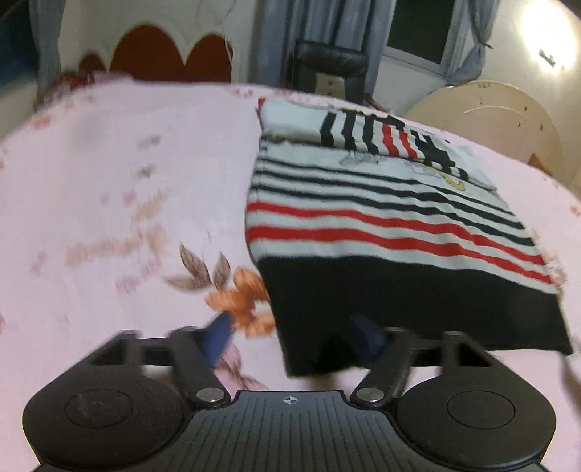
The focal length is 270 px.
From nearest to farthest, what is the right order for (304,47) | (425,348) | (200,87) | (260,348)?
1. (425,348)
2. (260,348)
3. (200,87)
4. (304,47)

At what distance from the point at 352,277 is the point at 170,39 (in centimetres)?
198.6

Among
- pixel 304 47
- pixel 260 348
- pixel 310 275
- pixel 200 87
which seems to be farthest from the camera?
pixel 304 47

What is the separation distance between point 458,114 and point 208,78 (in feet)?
5.79

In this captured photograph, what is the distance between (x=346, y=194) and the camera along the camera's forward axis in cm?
26.5

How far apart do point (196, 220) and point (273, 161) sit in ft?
0.42

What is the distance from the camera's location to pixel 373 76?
137.3 centimetres

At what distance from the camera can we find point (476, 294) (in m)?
0.19

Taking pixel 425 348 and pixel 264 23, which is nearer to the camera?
pixel 425 348

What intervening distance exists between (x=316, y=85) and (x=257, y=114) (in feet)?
3.84

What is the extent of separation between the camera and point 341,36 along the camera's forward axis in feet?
4.05

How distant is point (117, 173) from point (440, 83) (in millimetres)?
2083

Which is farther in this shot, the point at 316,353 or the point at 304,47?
the point at 304,47

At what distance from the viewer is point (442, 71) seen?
1419 millimetres

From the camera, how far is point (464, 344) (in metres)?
0.08

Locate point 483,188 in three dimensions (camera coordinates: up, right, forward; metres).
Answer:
(0.105, 0.320, 0.363)

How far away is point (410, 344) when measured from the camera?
8.7 cm

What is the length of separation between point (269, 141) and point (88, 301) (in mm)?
284

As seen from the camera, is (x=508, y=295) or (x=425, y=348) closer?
(x=425, y=348)

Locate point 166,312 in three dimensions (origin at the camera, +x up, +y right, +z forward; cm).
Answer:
(-3.6, -7.4, 14.7)

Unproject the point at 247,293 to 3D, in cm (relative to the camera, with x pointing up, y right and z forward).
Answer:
(-2.6, -2.8, 16.8)

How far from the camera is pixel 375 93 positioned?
5.177 feet

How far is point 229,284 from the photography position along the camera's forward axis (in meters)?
0.17
